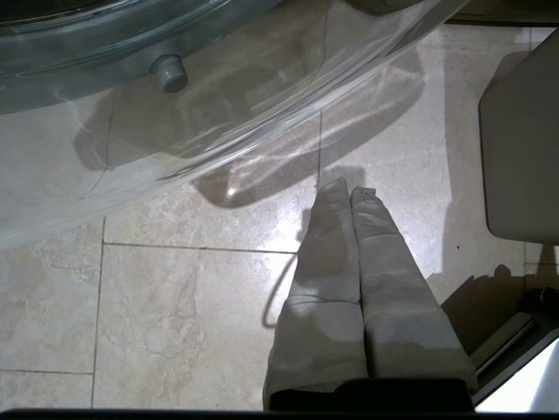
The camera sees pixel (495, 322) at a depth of 582 mm.
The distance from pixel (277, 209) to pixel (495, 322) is 399 mm.
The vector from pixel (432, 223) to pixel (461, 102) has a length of 204 mm.
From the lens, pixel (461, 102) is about 600 mm away.
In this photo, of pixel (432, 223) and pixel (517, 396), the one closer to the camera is pixel (517, 396).
